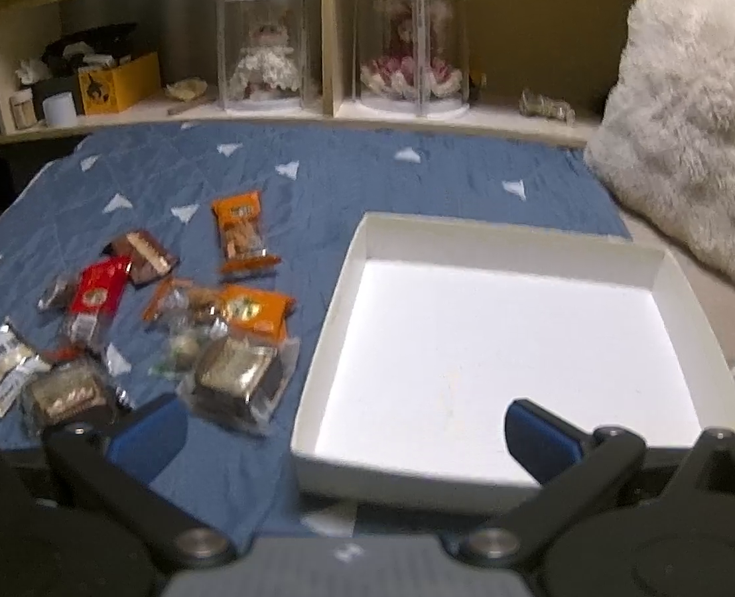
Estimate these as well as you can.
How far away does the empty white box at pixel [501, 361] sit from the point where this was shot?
Measured from the camera, the empty white box at pixel [501, 361] is 15.8 inches away.

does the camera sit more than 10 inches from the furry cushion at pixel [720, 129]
yep

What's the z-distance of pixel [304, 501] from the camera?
Pixel [304, 501] appears at a camera distance of 11.9 inches.

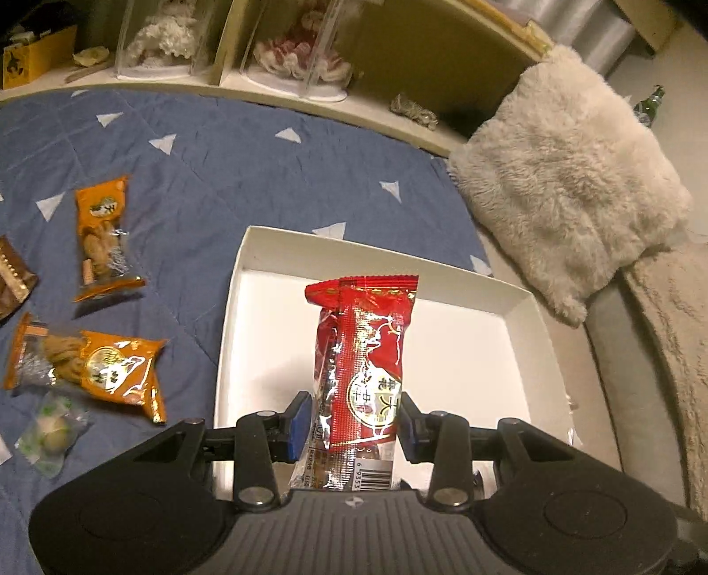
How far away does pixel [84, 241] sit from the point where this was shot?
Measured from the camera, pixel [84, 241] is 7.8 inches away.

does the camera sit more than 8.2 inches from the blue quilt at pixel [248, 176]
yep

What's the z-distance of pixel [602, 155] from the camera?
Pixel [602, 155] appears at a camera distance of 13.1 inches.

